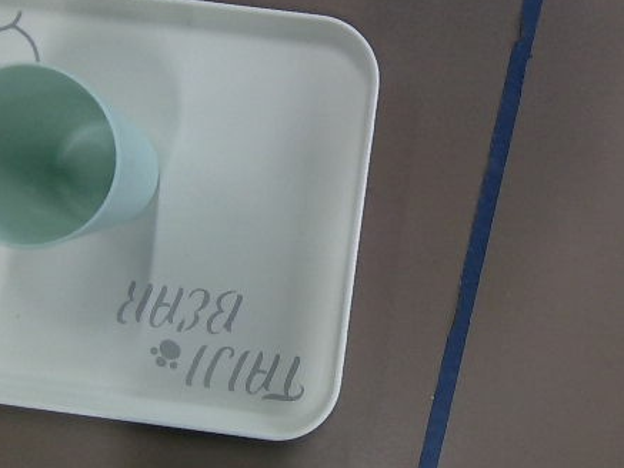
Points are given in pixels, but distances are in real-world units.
> Checking: how far is pixel x=331, y=431 from pixel x=200, y=421?
~7.0 centimetres.
> How far does pixel x=331, y=431 lie from the point of view of this shot?
~35.5 centimetres.
> What is the distance between the camera and pixel x=566, y=310?
~34.4 centimetres.
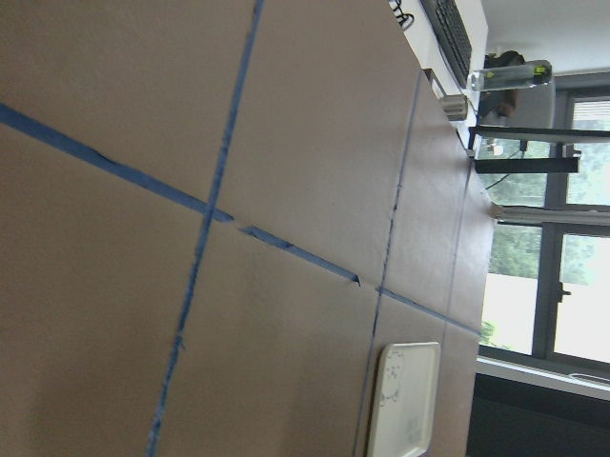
> Checking: how far is pixel x=485, y=244 from pixel x=152, y=382?
~119.6 centimetres.
> How far does pixel x=411, y=63 lie from the point of view of this shot?
~74.5 centimetres.
> What is the distance between the camera and pixel x=485, y=244?
~134.0 centimetres.
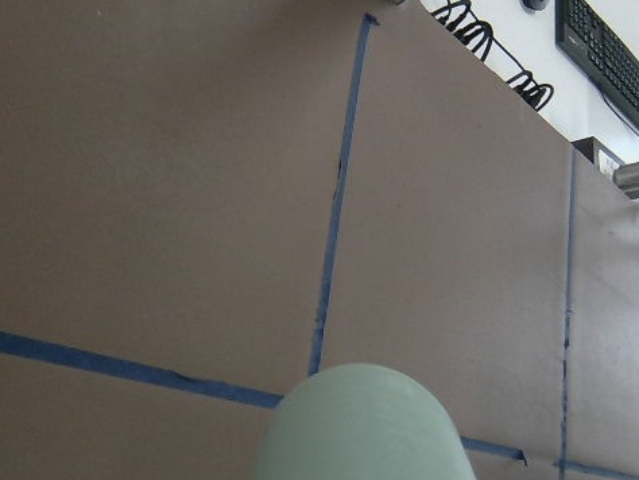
> Checking: how far is pixel x=37, y=317 from pixel x=10, y=116?
~10.7 centimetres.
> How far does pixel x=59, y=286 lie from the point of view of this shot?
~33.5 centimetres.
> What is the distance between the camera and pixel x=10, y=116?
~33.1 centimetres.
